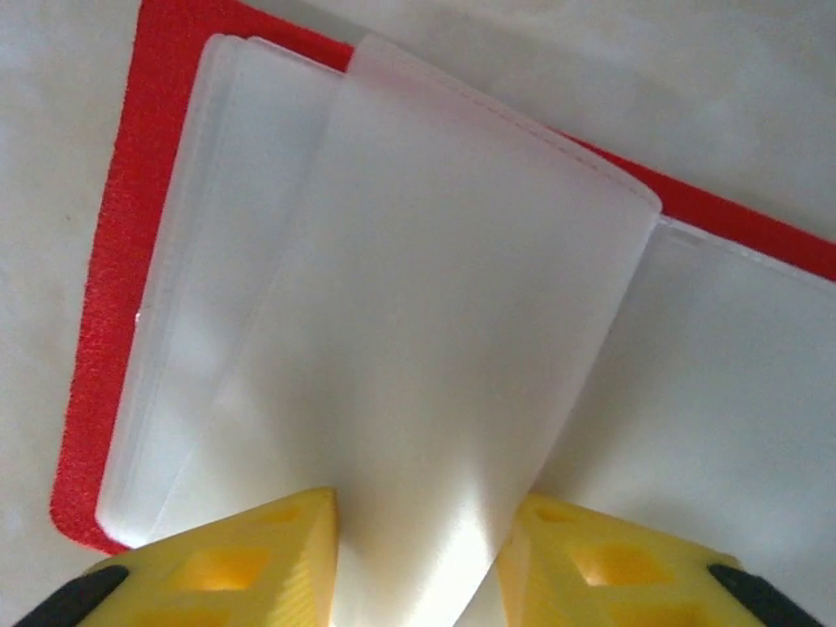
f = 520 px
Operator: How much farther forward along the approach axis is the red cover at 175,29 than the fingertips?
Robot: Still 25 millimetres.
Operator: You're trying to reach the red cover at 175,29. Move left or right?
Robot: Should be left.
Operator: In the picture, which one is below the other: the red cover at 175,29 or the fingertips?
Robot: The fingertips appear below the red cover at 175,29 in the picture.
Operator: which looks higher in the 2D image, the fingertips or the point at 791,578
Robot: In the 2D image, the fingertips appear higher than the point at 791,578.
